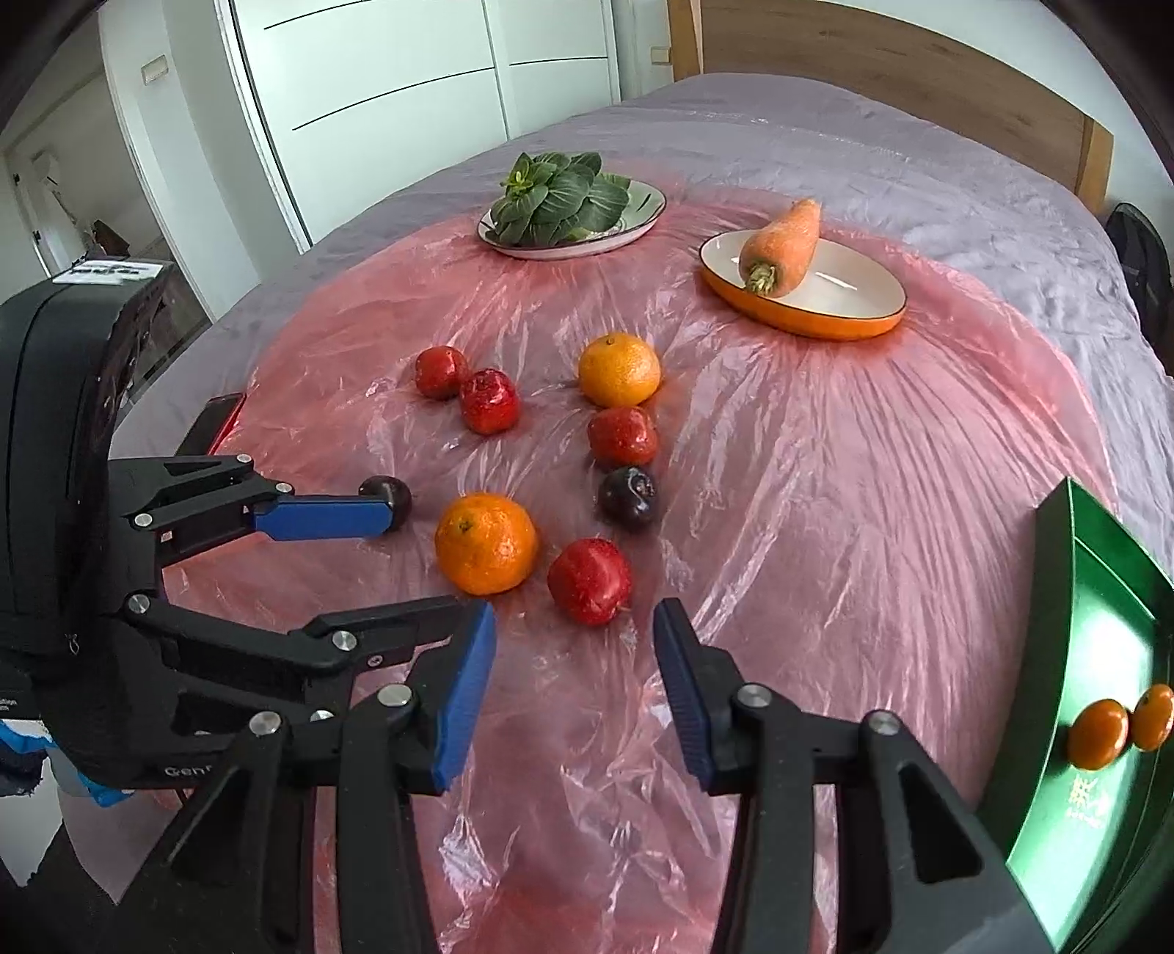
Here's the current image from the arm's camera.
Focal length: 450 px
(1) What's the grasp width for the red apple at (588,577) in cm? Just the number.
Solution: 3.2
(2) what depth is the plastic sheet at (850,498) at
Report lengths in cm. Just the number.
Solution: 17.9
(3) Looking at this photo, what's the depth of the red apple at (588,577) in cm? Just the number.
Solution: 16.8
